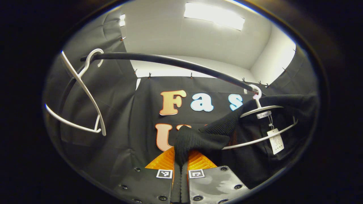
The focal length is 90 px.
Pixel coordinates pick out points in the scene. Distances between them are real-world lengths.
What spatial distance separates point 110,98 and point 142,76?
68.9cm

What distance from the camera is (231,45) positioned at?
4.015 feet

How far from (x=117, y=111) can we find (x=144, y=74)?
0.744m

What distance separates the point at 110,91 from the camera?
559 millimetres

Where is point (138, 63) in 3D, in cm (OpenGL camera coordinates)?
(-79.8, 83.8, -138.9)

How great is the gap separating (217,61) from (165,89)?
1.569m

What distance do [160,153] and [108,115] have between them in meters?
0.572

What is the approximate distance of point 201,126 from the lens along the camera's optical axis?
761 millimetres

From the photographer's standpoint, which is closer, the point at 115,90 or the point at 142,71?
the point at 115,90

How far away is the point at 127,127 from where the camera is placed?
706 millimetres

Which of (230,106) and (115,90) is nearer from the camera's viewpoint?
(115,90)

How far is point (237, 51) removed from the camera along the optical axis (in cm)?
135.1

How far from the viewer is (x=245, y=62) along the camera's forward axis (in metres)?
1.601

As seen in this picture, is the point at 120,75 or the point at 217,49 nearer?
the point at 120,75

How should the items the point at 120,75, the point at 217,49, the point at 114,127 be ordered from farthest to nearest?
the point at 217,49 → the point at 120,75 → the point at 114,127

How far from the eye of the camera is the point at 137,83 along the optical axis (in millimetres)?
1045

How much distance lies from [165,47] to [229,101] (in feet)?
5.106

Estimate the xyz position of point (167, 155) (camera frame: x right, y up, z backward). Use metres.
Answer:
(-0.018, -0.077, -0.099)

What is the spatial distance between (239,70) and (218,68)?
22.76 inches

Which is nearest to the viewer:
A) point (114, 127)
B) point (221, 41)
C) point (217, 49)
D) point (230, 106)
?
point (114, 127)

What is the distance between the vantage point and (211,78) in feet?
3.489

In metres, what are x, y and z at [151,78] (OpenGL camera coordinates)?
(-0.377, 0.351, -1.089)

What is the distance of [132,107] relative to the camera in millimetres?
839
